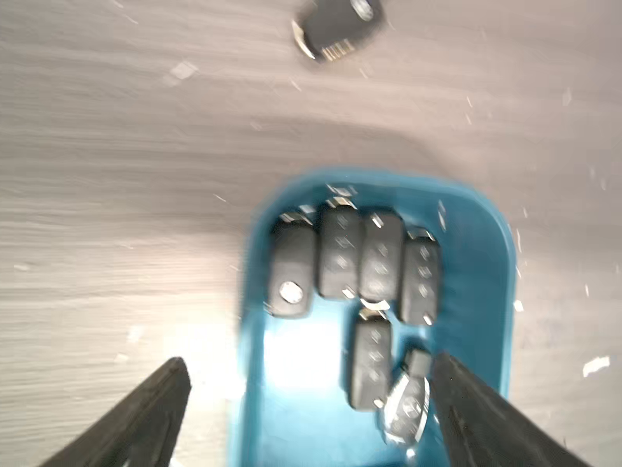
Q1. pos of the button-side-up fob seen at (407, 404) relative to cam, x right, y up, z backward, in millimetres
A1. (78, -128, -200)

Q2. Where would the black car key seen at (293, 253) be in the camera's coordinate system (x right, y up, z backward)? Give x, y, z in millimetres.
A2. (-8, -17, -175)

